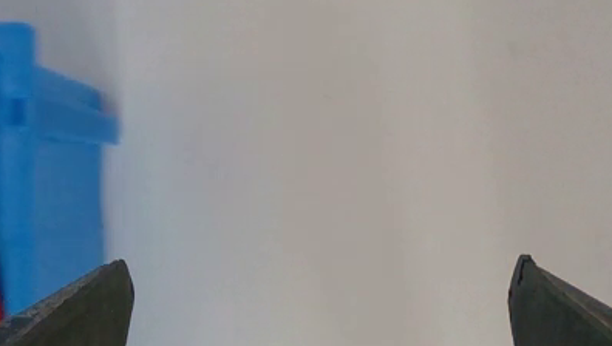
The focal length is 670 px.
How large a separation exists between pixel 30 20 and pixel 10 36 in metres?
0.124

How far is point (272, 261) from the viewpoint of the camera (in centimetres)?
37.7

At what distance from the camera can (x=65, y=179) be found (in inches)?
13.01

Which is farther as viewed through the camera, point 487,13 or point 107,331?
point 487,13

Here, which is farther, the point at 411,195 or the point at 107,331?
the point at 411,195

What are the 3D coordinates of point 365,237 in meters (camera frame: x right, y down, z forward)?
(0.034, 0.036, 0.374)

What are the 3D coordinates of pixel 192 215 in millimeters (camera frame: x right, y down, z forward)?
(-64, 25, 381)

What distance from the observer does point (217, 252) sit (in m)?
0.380

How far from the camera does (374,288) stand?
37.3cm

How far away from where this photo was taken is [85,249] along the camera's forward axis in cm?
35.8

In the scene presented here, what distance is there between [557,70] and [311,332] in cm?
20.1

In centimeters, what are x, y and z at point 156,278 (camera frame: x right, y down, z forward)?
(-8.5, 6.1, 38.2)

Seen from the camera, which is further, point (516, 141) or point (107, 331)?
point (516, 141)

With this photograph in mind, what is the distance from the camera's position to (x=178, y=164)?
383mm

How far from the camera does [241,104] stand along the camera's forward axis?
381mm

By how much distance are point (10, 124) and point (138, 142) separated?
110mm

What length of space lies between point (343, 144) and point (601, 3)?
0.162m

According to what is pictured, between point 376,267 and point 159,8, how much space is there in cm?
19.1

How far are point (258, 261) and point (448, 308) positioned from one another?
110 millimetres

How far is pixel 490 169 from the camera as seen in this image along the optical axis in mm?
369

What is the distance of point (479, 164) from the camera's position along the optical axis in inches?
14.56
